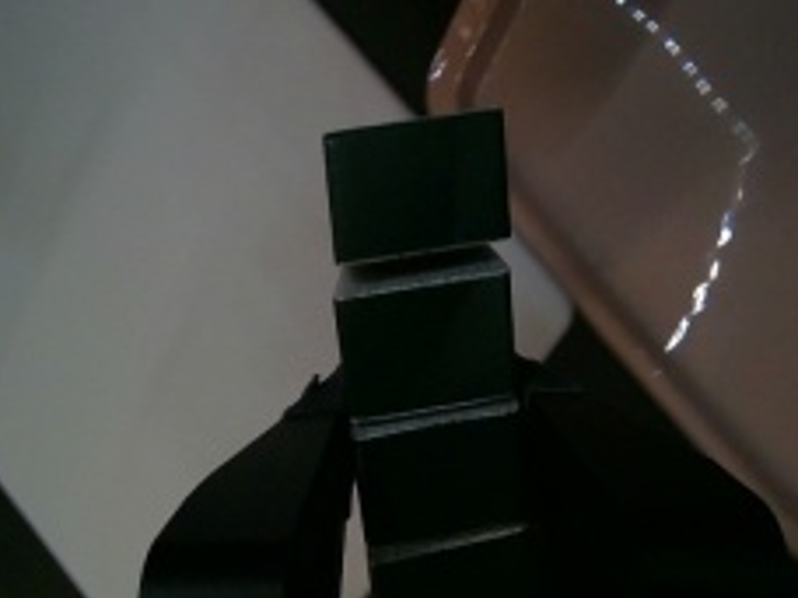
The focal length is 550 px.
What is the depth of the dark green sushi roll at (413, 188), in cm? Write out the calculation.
Actual size ≈ 3.4 cm
Opposite edges: (330, 199), (507, 176)
Size in the image = √((507 − 330)² + (199 − 176)²) = 178 px
Depth = focal length × actual size / size in the image = 550 × 3.4 / 178 = 10.5 cm
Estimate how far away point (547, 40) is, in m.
0.226
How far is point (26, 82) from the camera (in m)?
0.302
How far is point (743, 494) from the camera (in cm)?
7.7
